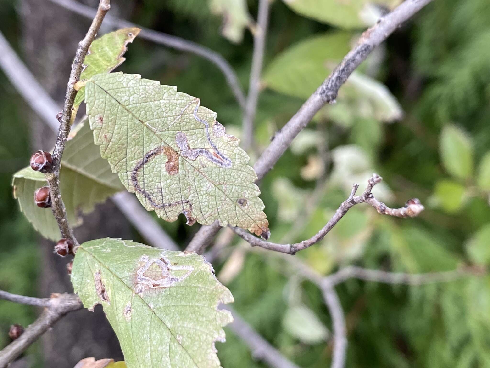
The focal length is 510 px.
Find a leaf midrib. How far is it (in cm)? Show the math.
Location: (180, 156)
Edges: (88, 79), (260, 228)
Size in pixels = sqrt((260 - 88)^2 + (228 - 79)^2) = 228 px
Physical size ≈ 5.3 cm
Depth = focal length * physical size / size in pixels = 510 * 5.3 / 228 = 11.9 cm
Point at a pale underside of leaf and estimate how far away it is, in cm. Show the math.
Location: (173, 153)
Edges: (86, 83), (267, 231)
Size in pixels = sqrt((267 - 86)^2 + (231 - 83)^2) = 234 px
Physical size ≈ 5.5 cm
Depth = focal length * physical size / size in pixels = 510 * 5.5 / 234 = 12.0 cm
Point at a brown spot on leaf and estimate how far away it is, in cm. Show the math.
Location: (158, 273)
Edges: (136, 278), (193, 269)
Size in pixels = sqrt((193 - 136)^2 + (278 - 269)^2) = 58 px
Physical size ≈ 1.4 cm
Depth = focal length * physical size / size in pixels = 510 * 1.4 / 58 = 12.3 cm
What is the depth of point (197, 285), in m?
0.122
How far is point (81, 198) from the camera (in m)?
0.161
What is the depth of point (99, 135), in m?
0.119
